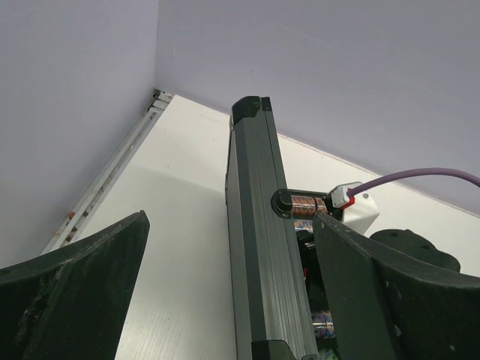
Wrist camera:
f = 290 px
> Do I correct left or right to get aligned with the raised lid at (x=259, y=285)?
right
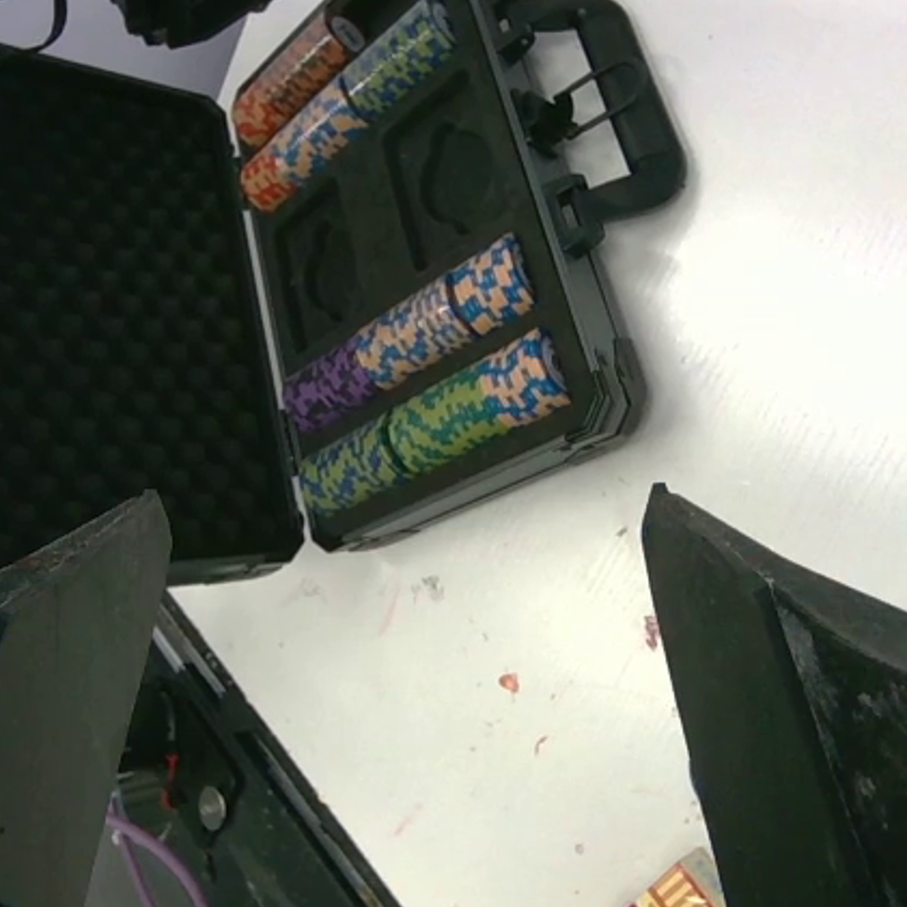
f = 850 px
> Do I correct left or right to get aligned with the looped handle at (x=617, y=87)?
right
